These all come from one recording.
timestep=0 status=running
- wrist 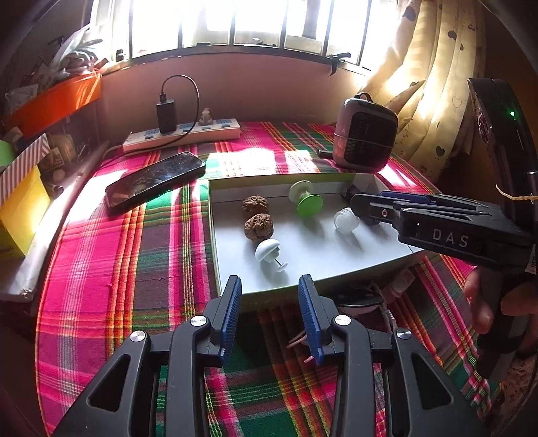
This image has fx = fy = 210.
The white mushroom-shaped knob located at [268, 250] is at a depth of 7.1 in.
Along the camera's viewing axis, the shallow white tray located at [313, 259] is 8.2 in out.
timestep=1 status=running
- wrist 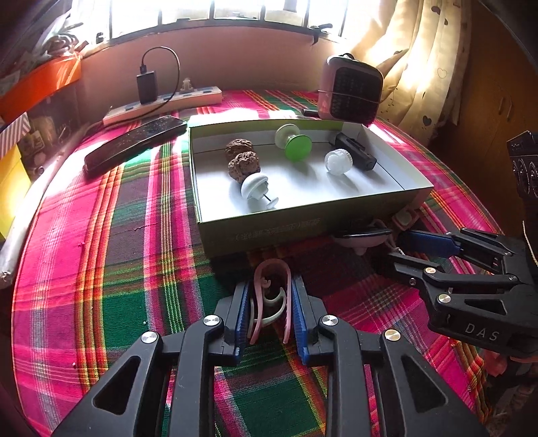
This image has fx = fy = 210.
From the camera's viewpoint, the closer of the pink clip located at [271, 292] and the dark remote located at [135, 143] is the pink clip.
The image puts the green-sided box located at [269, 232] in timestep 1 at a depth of 5.3 in.
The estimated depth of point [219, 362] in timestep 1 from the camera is 2.6 in.
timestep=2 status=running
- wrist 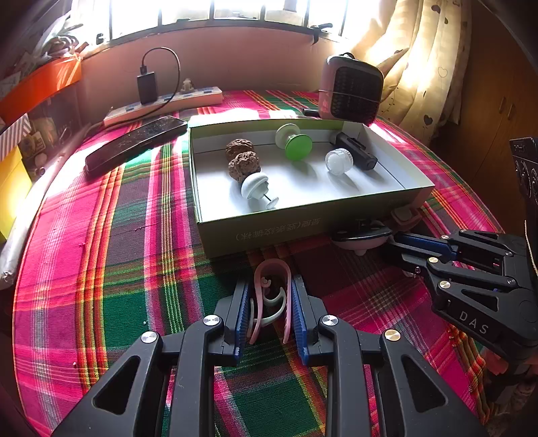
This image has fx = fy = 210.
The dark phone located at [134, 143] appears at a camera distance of 8.7 in.
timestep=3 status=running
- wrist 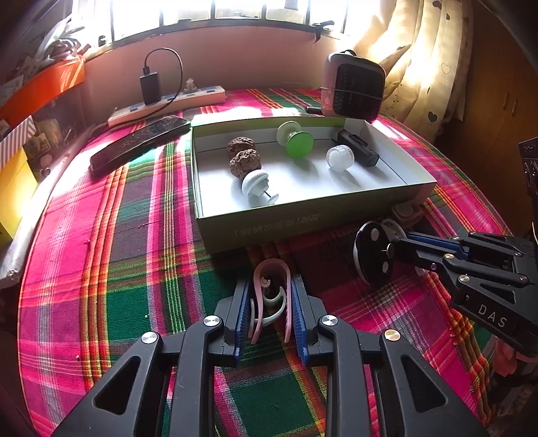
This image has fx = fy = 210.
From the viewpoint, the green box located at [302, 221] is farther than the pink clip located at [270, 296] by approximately 0.9 in.
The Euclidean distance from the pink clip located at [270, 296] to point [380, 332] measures 3.1 in.
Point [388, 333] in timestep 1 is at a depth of 2.5 in.
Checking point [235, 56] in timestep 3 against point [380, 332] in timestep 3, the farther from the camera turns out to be point [235, 56] in timestep 3.
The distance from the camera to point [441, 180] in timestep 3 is 9.8 in.
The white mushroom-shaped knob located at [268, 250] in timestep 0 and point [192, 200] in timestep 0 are 5.3 in apart.
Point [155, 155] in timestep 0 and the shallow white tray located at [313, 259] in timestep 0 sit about 13.8 in from each other.
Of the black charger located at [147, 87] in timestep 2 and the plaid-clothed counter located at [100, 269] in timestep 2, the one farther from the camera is the black charger.
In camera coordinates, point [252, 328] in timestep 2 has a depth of 4.1 in.
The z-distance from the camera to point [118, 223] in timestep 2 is 5.9 in.
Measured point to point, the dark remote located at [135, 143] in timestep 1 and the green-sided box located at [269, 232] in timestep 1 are 9.0 in apart.
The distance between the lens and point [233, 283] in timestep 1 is 5.1 in.
